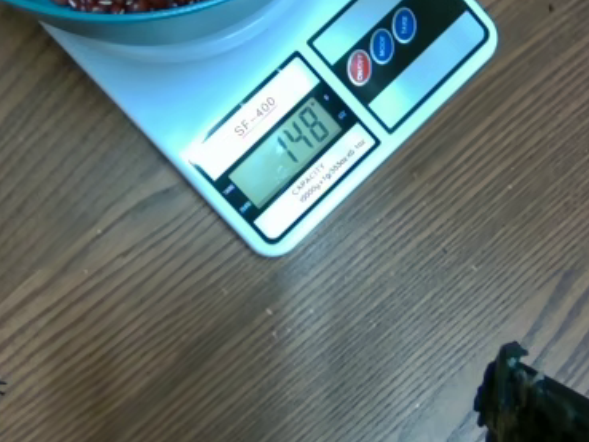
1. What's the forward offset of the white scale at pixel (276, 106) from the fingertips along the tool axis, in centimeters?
Looks like 15.2 cm.
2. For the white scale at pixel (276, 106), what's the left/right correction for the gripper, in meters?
From here, 0.014 m to the right.
